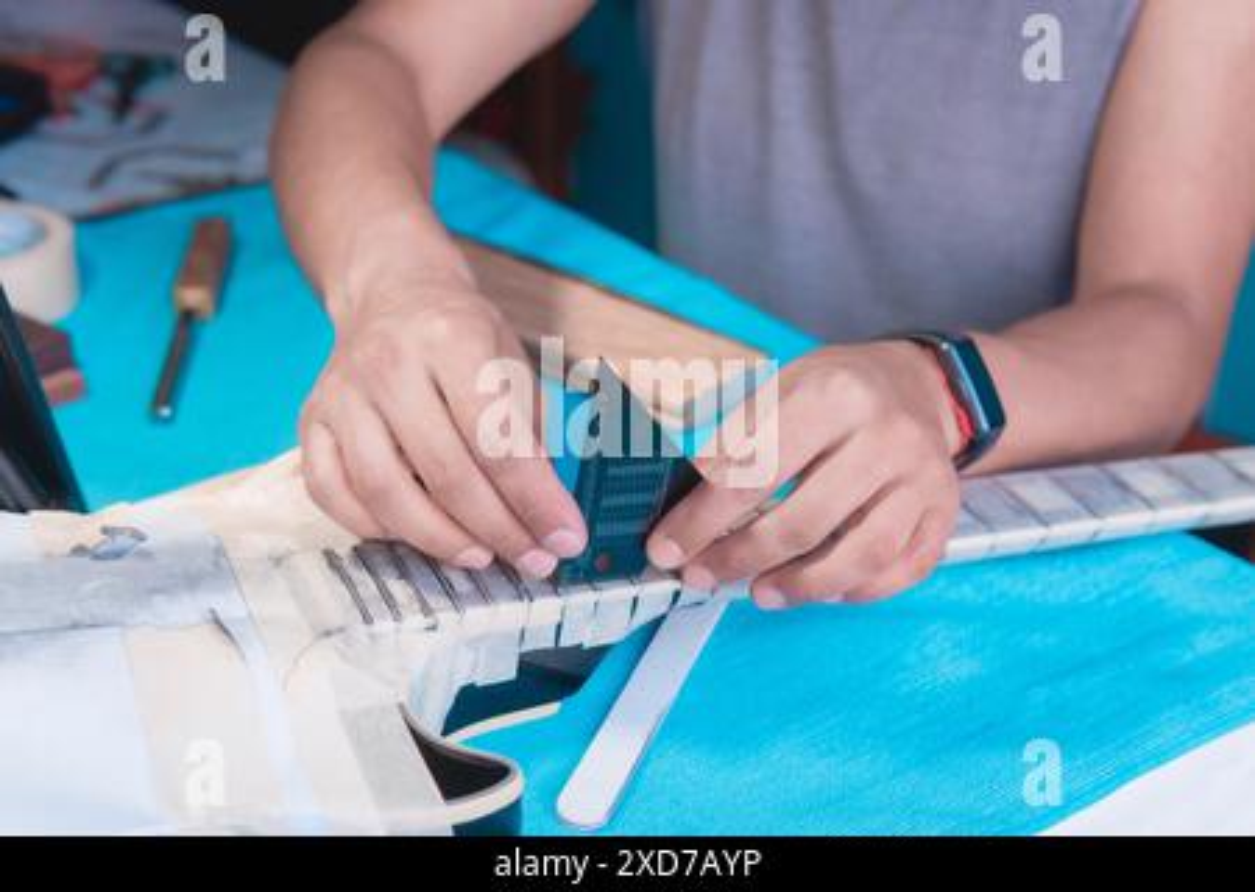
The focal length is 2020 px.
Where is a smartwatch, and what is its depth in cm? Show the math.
Pixel: (966, 391)
Endpoints: (944, 333), (991, 447)
Size in the image = √((991 - 944)² + (447 - 333)²) = 123 px
True size ≈ 5.2 cm
Depth = focal length × true size / size in the image = 2020 × 5.2 / 123 = 85.4 cm
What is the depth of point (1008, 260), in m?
1.17
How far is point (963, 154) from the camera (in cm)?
115.0
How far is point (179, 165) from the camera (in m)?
1.25
